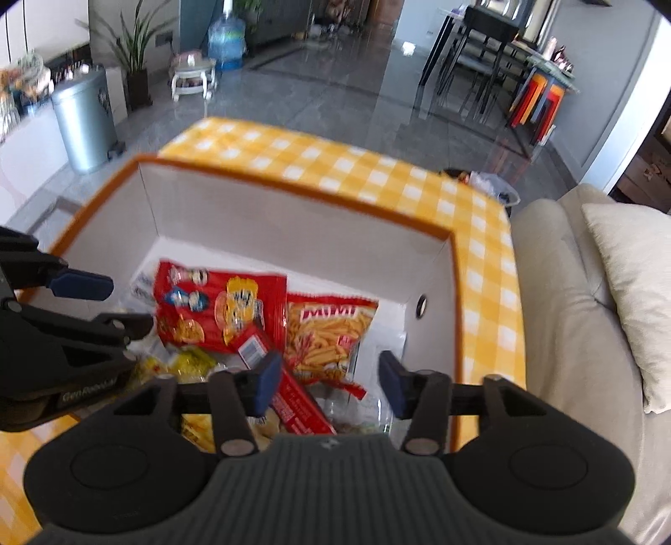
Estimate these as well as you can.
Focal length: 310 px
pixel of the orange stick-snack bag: (331, 339)
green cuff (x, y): Not in this picture.
